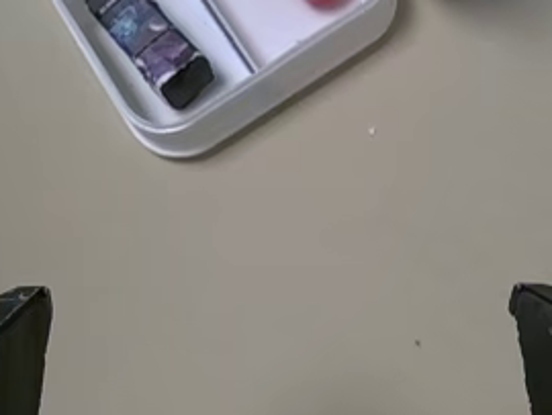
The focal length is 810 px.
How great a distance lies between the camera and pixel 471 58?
0.752 feet

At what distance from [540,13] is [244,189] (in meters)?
0.094

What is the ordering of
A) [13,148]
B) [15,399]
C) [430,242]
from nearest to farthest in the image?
[15,399] → [430,242] → [13,148]

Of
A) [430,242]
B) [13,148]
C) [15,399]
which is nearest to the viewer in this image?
[15,399]

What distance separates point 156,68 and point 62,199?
4.9cm

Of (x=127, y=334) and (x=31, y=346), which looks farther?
(x=127, y=334)

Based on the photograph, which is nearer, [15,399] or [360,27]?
[15,399]

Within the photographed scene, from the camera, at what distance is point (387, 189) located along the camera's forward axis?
22.1 centimetres

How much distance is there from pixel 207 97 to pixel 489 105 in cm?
7.9

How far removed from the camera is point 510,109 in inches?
8.72

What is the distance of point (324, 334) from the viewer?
210 mm

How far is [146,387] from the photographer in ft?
0.704

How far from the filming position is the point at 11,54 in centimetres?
26.4

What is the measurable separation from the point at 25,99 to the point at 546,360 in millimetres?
193

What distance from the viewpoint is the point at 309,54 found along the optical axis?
22.5 centimetres

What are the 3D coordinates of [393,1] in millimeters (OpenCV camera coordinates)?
(32, -57, 232)

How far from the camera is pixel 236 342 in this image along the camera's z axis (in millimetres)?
214

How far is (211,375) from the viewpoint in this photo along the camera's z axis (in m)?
0.212

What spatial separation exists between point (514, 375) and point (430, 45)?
94 millimetres

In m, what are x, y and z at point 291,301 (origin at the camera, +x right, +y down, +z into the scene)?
(0.004, 0.025, 0.215)

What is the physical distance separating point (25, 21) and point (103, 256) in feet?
0.298

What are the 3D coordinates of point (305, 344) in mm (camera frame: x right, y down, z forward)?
(8, 36, 210)

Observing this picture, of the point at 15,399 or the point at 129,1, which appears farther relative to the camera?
the point at 129,1
